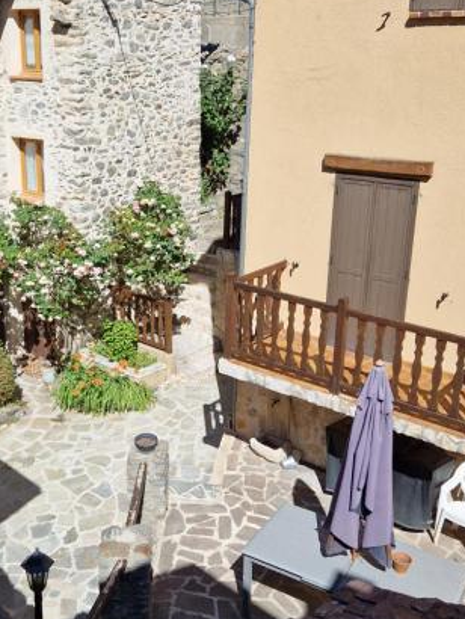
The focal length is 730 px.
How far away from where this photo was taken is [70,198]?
13405 mm

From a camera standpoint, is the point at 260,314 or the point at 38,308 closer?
the point at 260,314

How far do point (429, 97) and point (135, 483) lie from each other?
5.95m

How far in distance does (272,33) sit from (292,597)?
692 centimetres

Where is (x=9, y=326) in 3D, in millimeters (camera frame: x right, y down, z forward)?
(-4445, 346, 14172)

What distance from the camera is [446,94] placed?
8549mm

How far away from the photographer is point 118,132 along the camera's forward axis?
13955 millimetres

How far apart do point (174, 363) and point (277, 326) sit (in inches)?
187

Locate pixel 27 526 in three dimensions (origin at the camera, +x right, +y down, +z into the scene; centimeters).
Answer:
(-273, 289, 956)

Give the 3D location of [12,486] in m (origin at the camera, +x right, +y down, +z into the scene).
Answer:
(-3.21, 2.59, 10.42)

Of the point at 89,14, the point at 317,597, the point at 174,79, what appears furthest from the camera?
the point at 174,79

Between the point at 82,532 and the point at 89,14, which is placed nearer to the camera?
the point at 82,532

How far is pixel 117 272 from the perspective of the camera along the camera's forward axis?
45.9 feet

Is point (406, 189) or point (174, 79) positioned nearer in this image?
point (406, 189)

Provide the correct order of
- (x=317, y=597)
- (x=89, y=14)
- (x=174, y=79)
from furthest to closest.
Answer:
1. (x=174, y=79)
2. (x=89, y=14)
3. (x=317, y=597)

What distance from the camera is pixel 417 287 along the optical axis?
30.6 feet

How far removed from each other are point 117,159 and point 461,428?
8.63 m

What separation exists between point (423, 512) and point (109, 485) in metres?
4.27

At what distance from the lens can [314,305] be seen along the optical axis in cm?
869

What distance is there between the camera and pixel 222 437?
1163 centimetres

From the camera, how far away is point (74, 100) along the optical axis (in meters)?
12.9

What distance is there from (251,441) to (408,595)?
14.7 ft

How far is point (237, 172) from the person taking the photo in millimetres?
18710
